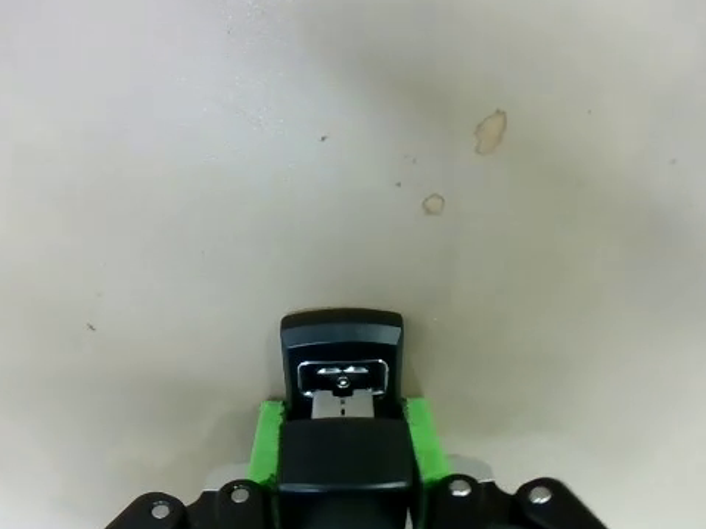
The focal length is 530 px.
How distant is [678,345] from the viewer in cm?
14.4

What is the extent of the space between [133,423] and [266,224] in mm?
90

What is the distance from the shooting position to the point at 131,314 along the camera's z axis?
144 mm

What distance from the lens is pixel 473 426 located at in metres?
0.159

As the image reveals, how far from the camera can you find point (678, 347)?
0.144 metres

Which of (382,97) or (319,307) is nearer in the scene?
(382,97)

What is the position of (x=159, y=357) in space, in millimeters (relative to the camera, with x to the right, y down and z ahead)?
(-58, 28, 151)

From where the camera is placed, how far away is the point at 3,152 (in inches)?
4.83

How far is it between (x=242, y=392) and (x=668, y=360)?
0.135 metres

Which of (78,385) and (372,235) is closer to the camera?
(372,235)

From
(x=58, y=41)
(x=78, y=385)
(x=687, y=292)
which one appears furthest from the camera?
(x=78, y=385)

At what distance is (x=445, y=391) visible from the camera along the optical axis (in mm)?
153

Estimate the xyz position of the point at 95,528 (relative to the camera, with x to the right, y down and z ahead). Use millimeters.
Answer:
(-114, 119, 198)

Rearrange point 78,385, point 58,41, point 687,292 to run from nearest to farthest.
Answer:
point 58,41 → point 687,292 → point 78,385

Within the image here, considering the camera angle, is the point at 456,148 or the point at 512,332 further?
the point at 512,332

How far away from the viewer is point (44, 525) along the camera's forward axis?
0.202m

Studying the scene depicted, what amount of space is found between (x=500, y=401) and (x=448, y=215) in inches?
2.48

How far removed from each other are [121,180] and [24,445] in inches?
5.08

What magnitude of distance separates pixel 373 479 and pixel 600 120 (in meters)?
0.099

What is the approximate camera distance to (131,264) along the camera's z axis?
0.137m

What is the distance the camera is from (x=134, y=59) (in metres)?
0.112

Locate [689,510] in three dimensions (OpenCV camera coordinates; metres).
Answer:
(0.151, 0.107, 0.184)

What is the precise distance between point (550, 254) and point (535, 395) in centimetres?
4.7
